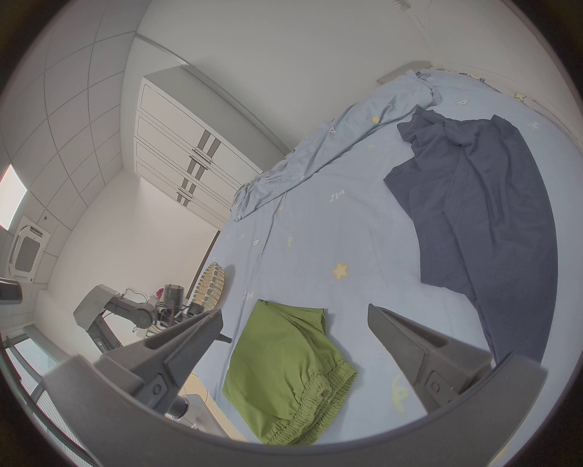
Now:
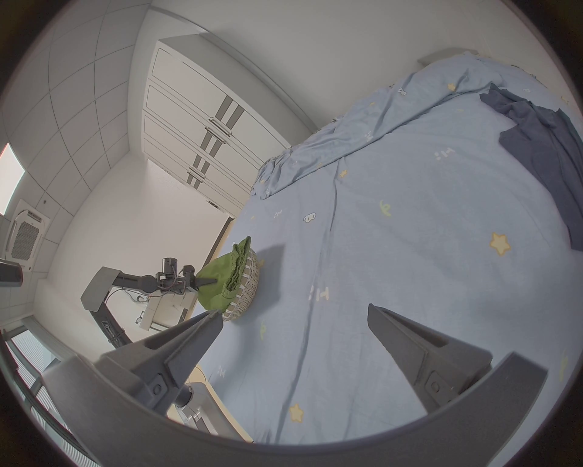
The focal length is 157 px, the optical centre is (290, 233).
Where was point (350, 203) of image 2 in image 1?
[276, 234]
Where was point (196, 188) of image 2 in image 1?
[185, 206]
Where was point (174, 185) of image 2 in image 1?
[166, 201]
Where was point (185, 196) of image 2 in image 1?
[176, 212]
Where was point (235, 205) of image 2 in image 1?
[221, 220]
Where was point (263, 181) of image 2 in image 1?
[237, 205]
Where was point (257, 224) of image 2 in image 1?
[230, 243]
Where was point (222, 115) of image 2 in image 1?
[203, 145]
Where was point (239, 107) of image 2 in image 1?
[216, 139]
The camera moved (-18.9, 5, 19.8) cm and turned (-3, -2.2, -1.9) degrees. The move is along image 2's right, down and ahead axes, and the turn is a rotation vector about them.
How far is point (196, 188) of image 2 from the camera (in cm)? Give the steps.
Same point in image 1: (185, 206)
Lens distortion: too large to triangulate
Depth ≈ 202.6 cm
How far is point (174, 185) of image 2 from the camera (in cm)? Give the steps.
Same point in image 1: (166, 201)
Lens distortion: too large to triangulate
Depth ≈ 279.8 cm
